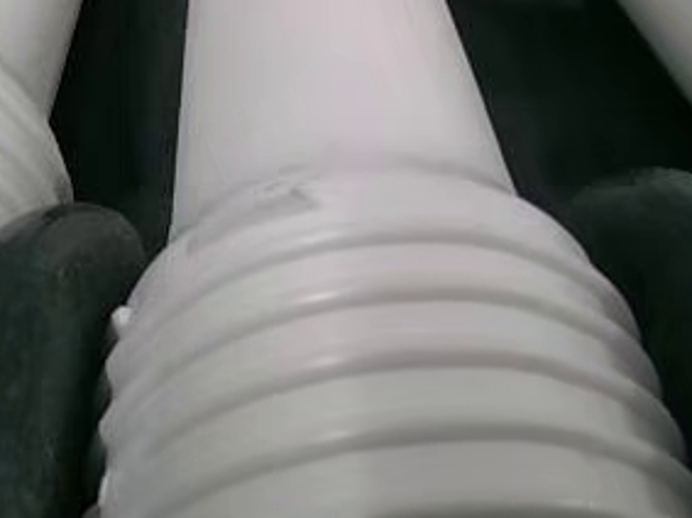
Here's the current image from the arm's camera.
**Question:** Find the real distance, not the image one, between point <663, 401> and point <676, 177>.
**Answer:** 1.9 cm

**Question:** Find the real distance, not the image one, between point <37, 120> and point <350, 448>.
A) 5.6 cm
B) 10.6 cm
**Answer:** A)

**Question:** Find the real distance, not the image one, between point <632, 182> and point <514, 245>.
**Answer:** 1.8 cm

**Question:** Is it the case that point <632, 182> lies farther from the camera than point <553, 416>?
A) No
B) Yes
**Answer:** B)

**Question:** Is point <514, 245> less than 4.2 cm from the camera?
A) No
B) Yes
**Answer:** A)

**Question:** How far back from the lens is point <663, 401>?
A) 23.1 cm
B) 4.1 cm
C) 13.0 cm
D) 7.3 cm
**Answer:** D)

